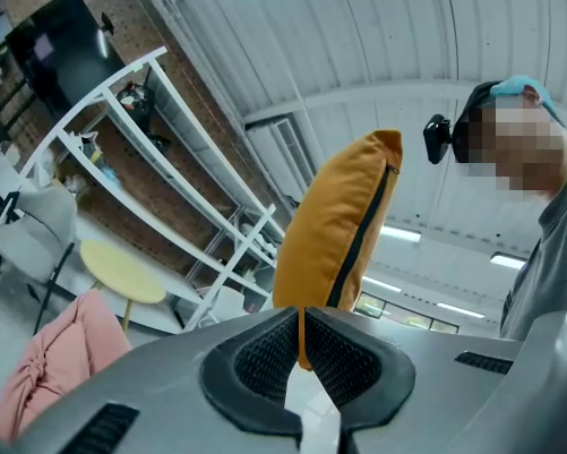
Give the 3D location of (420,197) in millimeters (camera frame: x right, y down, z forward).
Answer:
(1874, -403, 1918)

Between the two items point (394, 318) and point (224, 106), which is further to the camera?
point (394, 318)

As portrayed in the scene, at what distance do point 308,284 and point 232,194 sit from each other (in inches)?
99.86

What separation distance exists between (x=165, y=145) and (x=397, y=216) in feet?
10.677

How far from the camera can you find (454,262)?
7.676 feet

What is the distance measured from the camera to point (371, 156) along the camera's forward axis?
0.639ft

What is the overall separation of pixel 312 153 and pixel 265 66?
4.540ft

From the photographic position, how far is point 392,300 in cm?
492.7

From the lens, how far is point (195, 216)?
2308 millimetres

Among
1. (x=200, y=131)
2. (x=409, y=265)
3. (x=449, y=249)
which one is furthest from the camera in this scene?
(x=409, y=265)

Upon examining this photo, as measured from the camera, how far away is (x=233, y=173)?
72.65 inches

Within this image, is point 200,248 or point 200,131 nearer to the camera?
point 200,131

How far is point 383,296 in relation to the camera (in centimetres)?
517.3

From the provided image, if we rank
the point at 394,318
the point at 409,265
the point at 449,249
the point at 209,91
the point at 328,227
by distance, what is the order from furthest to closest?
the point at 394,318 > the point at 409,265 > the point at 449,249 > the point at 209,91 > the point at 328,227

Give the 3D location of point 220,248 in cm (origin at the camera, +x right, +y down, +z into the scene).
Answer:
(-100.4, 34.1, 263.6)

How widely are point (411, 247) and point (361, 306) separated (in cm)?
355.2

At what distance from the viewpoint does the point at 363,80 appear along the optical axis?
4.093 feet

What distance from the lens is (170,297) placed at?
2132mm

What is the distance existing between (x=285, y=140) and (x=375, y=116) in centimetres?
118.0

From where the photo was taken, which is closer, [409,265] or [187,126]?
[187,126]

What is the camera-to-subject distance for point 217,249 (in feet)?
8.556

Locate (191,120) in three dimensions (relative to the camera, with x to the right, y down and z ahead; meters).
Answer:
(-0.882, -0.996, 1.369)

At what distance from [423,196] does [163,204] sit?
3.435 m
